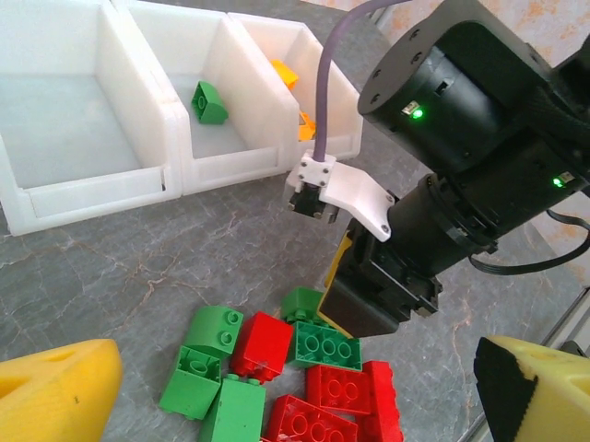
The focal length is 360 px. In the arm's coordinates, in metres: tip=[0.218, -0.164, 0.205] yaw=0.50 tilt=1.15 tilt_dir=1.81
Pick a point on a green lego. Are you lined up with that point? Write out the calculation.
Green lego: at (191, 390)
Where the gripper would land if lowered vertically: (151, 432)
Offset right in the picture: about 0.016 m
Offset up in the picture: about 0.022 m
Picture right, in the arm's axes = (cos(yaw), sin(yaw)) = (cos(0.50), sin(0.50)) = (0.878, 0.479)
Picture up, in the arm's axes = (-sin(yaw), cos(yaw)) = (-0.479, 0.878)
Move = offset right * picture right + offset up * picture up = 0.016 * (0.878, 0.479) + 0.022 * (-0.479, 0.878) = (0.004, 0.027) m
Goal = tip + move = (0.218, -0.164) + (0.004, 0.027) = (0.222, -0.137) m
Distance to move = sqrt(0.004^2 + 0.027^2) = 0.027 m
Lined up (within 0.02 m)? 0.027 >= 0.02, so no
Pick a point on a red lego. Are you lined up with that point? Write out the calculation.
Red lego: at (259, 358)
Where the gripper would land if lowered vertically: (151, 432)
Offset right in the picture: about 0.059 m
Offset up in the picture: about 0.047 m
Picture right, in the arm's axes = (cos(yaw), sin(yaw)) = (cos(0.50), sin(0.50)) = (0.878, 0.479)
Picture up, in the arm's axes = (-sin(yaw), cos(yaw)) = (-0.479, 0.878)
Move = offset right * picture right + offset up * picture up = 0.059 * (0.878, 0.479) + 0.047 * (-0.479, 0.878) = (0.029, 0.070) m
Goal = tip + move = (0.218, -0.164) + (0.029, 0.070) = (0.247, -0.094) m
Distance to move = sqrt(0.029^2 + 0.070^2) = 0.076 m
Lined up (within 0.02 m)? 0.076 >= 0.02, so no
